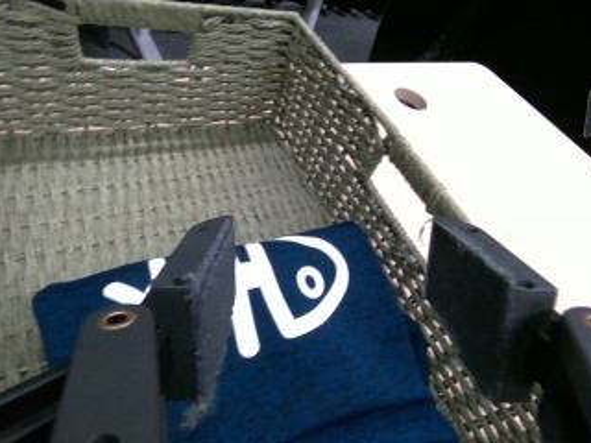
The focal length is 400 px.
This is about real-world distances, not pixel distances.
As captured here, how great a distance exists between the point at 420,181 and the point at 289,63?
0.18 metres

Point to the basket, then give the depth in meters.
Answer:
(137, 82), 0.322 meters

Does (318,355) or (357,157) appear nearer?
(318,355)

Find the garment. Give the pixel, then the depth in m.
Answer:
[340,360], 0.221 m

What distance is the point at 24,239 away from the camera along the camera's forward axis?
0.27 meters

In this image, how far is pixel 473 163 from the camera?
48.8 cm

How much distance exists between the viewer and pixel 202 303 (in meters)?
0.07

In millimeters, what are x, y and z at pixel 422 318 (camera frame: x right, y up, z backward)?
(84, -65, -267)

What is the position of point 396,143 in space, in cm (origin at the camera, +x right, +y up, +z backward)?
(6.5, 5.0, -25.7)

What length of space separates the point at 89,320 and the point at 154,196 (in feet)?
0.87

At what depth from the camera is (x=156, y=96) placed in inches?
13.31

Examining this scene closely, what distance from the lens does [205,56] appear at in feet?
1.07

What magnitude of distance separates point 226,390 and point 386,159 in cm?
31.5

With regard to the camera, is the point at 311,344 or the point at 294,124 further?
the point at 294,124

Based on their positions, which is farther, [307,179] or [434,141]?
[434,141]

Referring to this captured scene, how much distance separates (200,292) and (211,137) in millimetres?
322

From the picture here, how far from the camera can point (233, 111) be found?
38.2 cm

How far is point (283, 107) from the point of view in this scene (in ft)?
1.25

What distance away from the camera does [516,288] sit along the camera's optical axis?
72mm
